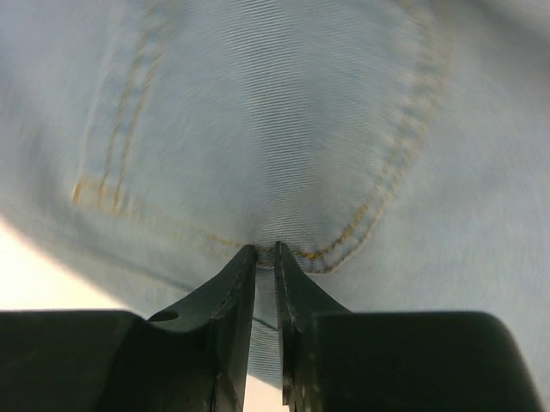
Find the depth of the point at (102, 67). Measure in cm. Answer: 14.5
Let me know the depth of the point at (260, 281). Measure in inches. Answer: 6.2
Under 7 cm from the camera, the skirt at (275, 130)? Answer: no
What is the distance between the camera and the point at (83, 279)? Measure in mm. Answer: 173
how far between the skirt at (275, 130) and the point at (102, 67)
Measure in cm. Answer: 7.9
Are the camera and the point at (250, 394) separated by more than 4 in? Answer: yes
